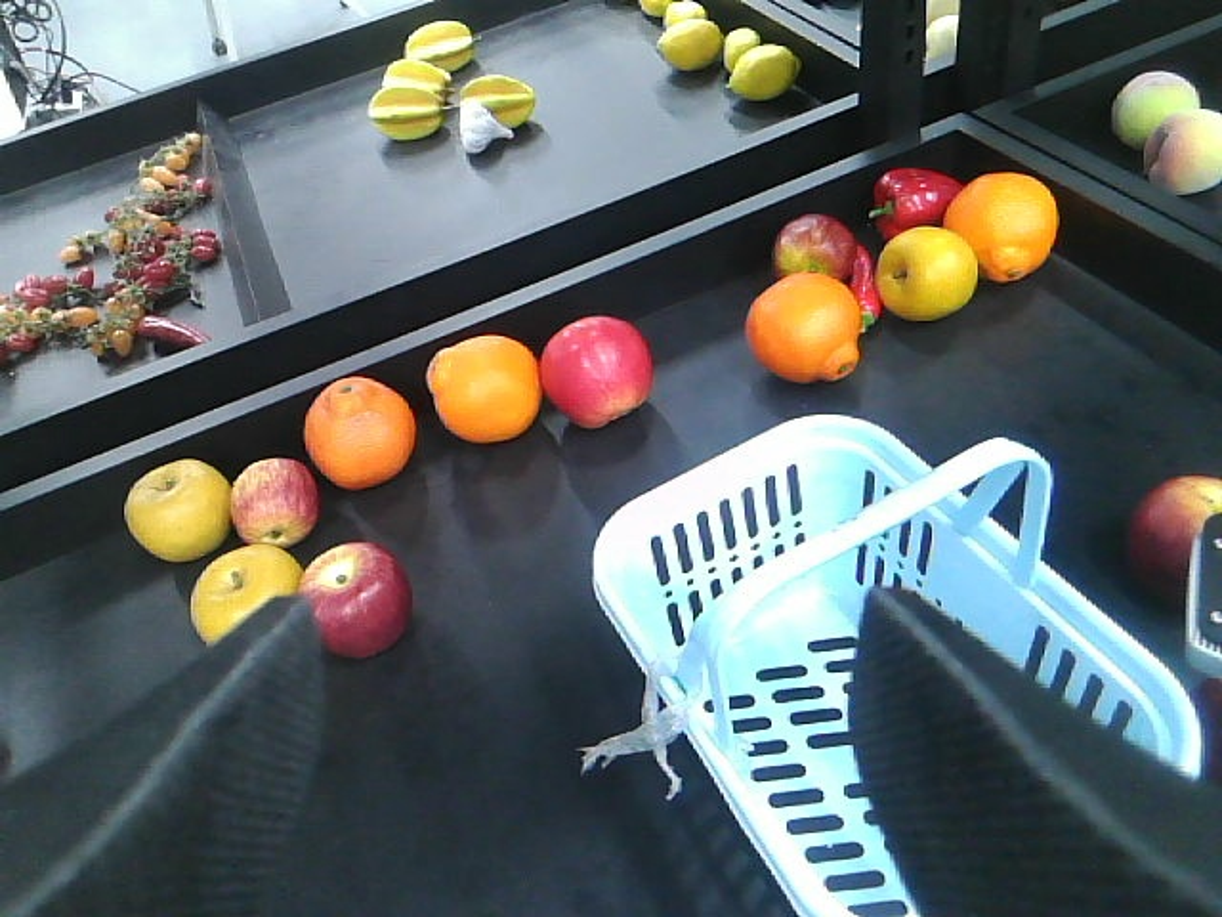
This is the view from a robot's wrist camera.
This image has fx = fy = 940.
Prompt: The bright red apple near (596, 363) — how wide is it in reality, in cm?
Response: 9.3

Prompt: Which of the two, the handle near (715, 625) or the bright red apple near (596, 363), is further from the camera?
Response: bright red apple

